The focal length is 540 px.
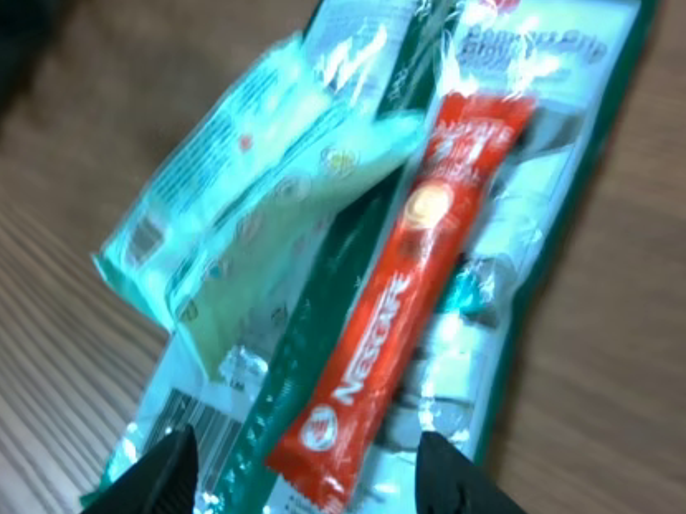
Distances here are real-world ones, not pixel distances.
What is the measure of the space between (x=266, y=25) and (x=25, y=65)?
17.7 cm

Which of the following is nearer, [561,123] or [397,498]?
[397,498]

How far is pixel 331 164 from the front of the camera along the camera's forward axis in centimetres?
18.2

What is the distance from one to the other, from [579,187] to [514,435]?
0.086 meters

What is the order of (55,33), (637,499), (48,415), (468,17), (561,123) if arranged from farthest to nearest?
(55,33)
(48,415)
(468,17)
(561,123)
(637,499)

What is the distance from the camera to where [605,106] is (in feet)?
0.632

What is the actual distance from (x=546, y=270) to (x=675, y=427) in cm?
6.0

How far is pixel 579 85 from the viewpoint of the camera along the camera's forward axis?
0.634ft

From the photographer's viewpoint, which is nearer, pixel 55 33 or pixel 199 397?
pixel 199 397

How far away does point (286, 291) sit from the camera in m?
0.210

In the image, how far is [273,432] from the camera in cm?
19.0

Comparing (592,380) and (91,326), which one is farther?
(91,326)

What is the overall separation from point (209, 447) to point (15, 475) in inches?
4.57

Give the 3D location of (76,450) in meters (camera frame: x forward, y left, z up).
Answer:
(0.233, 0.120, -0.087)

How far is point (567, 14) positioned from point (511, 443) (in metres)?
0.156

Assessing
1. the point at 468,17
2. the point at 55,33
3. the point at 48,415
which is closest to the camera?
the point at 468,17

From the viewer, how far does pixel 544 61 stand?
7.84 inches

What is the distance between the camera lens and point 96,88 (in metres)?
0.299

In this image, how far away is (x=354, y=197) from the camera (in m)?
0.198

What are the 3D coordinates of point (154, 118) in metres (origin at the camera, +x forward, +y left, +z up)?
(0.276, 0.100, 0.073)

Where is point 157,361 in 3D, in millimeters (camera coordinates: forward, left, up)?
(232, 82, -46)

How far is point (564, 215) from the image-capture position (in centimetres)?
18.4

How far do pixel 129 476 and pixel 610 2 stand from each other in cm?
22.1
